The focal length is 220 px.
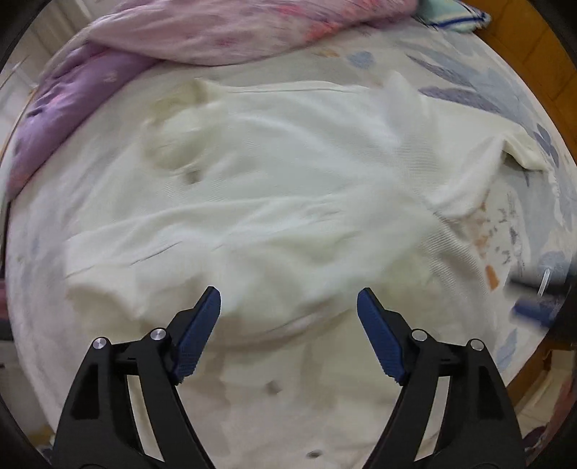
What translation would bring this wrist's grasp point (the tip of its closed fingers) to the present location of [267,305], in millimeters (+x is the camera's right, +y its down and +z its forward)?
(-16, 25, 42)

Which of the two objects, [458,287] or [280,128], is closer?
[458,287]

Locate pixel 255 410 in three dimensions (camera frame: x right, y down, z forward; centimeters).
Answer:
(-2.9, 15.9, 14.8)

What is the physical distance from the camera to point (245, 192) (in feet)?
0.66

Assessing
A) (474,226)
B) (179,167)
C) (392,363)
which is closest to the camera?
(392,363)

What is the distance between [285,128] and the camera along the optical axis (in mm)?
217

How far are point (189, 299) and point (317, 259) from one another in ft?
0.39

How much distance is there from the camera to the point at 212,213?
0.645 feet

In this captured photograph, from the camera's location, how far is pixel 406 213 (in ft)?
0.59

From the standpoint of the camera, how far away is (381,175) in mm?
192

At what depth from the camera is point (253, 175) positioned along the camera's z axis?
20.4cm

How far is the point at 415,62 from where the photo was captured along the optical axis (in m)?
0.26

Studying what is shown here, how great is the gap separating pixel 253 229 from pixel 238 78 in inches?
9.13

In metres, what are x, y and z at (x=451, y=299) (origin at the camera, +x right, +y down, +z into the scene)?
(0.157, 0.065, 0.163)

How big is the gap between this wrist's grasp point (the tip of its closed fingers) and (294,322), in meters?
0.05

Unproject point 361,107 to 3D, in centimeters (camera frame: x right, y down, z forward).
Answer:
(8.8, -14.6, 22.2)

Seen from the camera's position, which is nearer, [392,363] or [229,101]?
[392,363]

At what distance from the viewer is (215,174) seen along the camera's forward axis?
0.678 ft

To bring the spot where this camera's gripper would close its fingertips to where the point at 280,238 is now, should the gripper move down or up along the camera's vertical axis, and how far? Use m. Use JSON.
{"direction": "up", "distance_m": 0.029}

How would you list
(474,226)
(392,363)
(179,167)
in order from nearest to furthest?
(392,363)
(474,226)
(179,167)

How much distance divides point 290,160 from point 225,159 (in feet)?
0.21

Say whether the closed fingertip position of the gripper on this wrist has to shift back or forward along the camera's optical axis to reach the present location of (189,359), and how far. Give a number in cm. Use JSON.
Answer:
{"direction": "back", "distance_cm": 6.4}

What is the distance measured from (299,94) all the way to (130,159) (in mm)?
225

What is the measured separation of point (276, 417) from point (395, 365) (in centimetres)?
15.2

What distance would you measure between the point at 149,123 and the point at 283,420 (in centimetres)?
36.9

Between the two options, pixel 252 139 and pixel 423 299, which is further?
pixel 252 139

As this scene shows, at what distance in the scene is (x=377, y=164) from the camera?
19.6 cm
